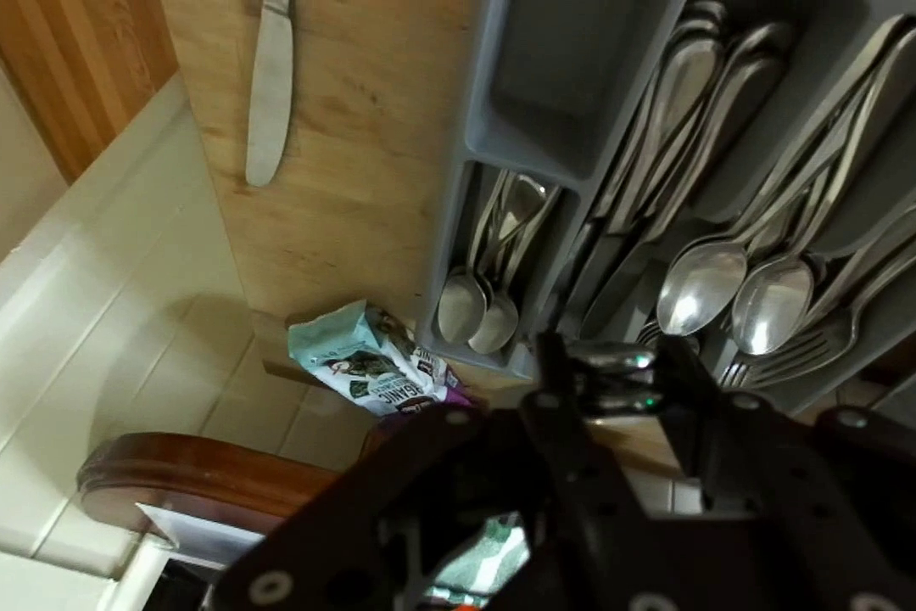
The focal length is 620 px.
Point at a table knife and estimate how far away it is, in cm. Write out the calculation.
Position in the image: (271, 93)
Opposite edges: (250, 91), (291, 95)
Size in the image = sqrt((291 - 250)^2 + (95 - 91)^2) = 41 px
Real size: about 2.4 cm
Distance = focal length * real size / size in the image = 620 * 2.4 / 41 = 36.3 cm
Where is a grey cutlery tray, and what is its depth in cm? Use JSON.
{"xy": [563, 68], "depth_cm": 29.2}
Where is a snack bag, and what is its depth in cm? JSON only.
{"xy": [371, 365], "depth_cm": 48.6}
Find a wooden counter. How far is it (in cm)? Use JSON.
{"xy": [346, 153], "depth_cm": 36.7}
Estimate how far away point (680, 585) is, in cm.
7.2
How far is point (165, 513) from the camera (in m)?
0.50
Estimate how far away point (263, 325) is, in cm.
54.3
